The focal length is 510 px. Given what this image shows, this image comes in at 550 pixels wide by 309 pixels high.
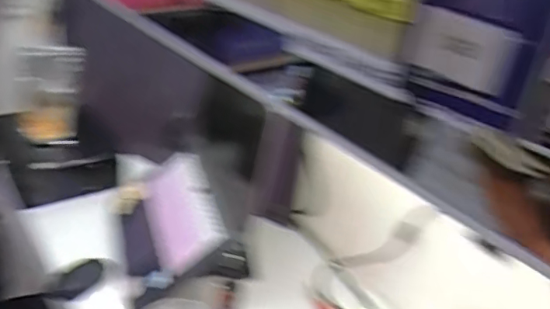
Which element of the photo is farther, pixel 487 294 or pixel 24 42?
pixel 24 42

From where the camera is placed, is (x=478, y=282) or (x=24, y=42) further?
(x=24, y=42)

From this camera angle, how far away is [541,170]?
0.768 metres

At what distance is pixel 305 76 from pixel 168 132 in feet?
1.961

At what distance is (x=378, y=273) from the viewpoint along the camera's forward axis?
89.8 centimetres

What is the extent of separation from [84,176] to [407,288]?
0.675m

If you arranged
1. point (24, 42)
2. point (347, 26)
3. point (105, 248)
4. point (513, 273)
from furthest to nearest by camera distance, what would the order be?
point (24, 42) → point (105, 248) → point (513, 273) → point (347, 26)

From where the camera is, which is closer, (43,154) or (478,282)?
(478,282)

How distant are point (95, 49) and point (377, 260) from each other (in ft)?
2.629

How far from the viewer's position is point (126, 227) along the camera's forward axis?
94.5cm

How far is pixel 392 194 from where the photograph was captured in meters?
0.881

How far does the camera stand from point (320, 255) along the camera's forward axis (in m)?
0.999

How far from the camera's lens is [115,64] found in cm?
117.6

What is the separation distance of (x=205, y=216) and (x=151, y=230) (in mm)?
127

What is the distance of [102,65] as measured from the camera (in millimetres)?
1197

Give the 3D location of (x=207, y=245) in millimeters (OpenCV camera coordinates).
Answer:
(-109, 146, 810)

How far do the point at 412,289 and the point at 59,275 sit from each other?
1.991 ft

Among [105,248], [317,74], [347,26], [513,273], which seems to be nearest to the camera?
[317,74]

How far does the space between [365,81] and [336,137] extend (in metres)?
0.068

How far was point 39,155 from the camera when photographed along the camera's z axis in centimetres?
105.3

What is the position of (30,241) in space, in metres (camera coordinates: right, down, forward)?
(-0.458, 0.162, 0.950)

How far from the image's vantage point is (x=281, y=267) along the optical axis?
0.954 m

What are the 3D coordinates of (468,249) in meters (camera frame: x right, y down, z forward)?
(0.285, 0.141, 0.749)
